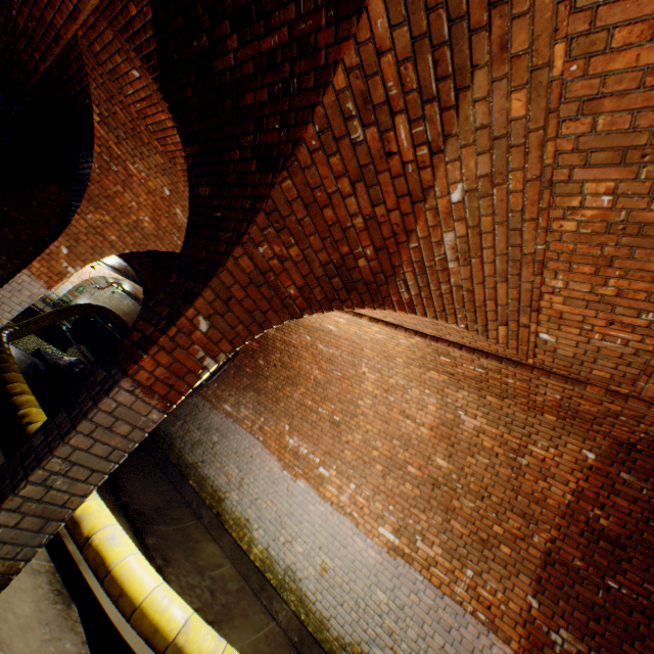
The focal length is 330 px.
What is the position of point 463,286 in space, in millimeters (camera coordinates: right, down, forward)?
(1260, -373, 3020)

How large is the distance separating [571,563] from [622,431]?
7.13 ft

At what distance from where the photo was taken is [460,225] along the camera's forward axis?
254cm

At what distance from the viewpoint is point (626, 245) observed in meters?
2.11

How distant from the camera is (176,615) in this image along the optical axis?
338 cm

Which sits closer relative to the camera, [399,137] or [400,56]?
[400,56]

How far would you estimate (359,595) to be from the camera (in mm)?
5113

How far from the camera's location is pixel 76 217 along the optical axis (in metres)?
5.62

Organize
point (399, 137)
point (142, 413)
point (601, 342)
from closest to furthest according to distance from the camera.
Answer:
1. point (399, 137)
2. point (142, 413)
3. point (601, 342)

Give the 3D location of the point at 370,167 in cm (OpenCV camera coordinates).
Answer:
(30, -111, 227)

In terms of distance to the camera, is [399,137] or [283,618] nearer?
[399,137]

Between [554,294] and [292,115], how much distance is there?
2465mm

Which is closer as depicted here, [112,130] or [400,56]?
[400,56]

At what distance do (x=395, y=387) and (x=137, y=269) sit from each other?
9.81 m

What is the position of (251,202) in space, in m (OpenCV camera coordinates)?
(-0.56, -0.93, 2.44)

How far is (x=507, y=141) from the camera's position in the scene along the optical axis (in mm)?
2004

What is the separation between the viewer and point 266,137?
7.72ft

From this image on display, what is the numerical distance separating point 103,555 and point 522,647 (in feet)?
17.1

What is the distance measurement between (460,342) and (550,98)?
2785mm

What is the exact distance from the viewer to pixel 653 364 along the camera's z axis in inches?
105

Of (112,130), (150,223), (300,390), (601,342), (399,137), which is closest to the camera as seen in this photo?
(399,137)

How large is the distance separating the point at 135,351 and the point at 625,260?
3.50 metres

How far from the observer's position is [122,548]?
373 cm
